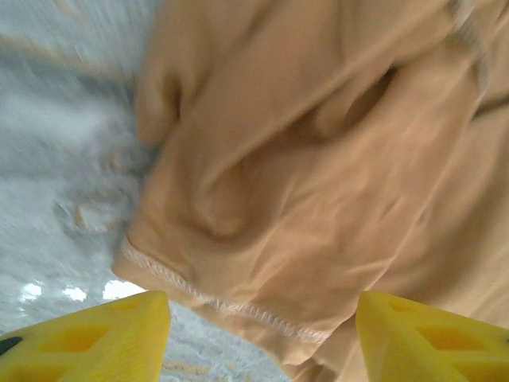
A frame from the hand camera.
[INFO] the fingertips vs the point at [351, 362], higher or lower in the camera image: higher
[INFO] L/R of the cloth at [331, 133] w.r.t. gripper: right
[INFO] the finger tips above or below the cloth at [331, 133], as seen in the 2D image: below
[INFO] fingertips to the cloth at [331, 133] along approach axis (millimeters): 44
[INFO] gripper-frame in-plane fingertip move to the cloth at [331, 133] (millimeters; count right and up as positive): [25, 42]
